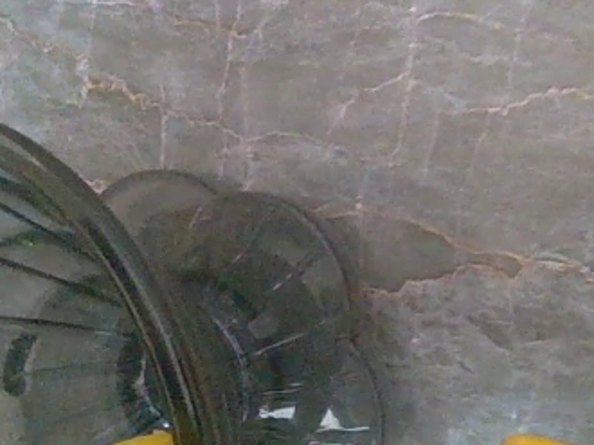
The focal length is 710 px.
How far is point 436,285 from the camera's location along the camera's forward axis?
0.150 meters

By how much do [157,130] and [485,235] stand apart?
0.284 feet

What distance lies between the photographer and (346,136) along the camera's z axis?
0.519 feet

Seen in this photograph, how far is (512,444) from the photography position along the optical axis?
86 millimetres

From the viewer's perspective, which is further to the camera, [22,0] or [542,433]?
[22,0]

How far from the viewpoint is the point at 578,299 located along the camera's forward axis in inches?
5.40

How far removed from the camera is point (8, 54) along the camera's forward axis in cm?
20.3

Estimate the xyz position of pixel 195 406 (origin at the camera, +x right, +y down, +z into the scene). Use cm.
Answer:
(-1.2, 2.1, 8.3)

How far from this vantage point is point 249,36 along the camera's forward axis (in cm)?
16.9

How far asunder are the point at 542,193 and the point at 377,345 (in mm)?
49

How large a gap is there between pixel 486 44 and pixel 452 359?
2.63 inches

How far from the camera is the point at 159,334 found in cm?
8.1

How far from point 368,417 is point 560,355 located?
0.043 meters

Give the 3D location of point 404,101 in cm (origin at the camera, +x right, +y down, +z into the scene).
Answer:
(2.3, -2.6, 15.2)

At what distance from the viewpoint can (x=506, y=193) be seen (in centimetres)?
14.3

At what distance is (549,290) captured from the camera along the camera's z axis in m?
0.140

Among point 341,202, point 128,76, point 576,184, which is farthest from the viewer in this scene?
point 128,76

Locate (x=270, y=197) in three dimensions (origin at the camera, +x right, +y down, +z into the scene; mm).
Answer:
(-6, -6, 166)

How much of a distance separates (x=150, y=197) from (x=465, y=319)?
0.082 m

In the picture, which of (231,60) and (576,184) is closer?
(576,184)

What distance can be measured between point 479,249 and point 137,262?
84 mm

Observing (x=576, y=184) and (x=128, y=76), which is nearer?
(x=576, y=184)

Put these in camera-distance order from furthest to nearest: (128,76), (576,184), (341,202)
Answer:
(128,76) > (341,202) > (576,184)
